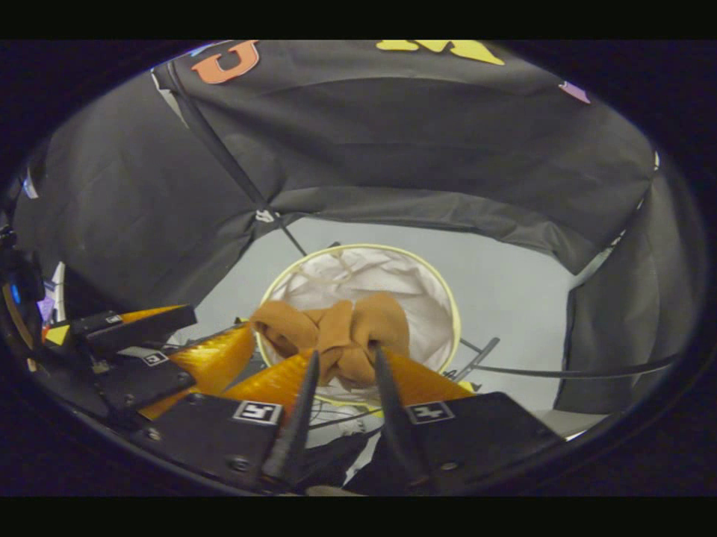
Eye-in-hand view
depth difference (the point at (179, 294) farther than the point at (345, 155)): 22.2 cm.
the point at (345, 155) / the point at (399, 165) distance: 24.0 cm.
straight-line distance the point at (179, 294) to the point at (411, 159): 149.7 cm.
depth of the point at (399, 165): 87.7 cm.
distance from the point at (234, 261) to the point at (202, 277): 24.9 cm.
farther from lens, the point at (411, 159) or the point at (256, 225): The point at (256, 225).
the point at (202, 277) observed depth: 117.7 cm.
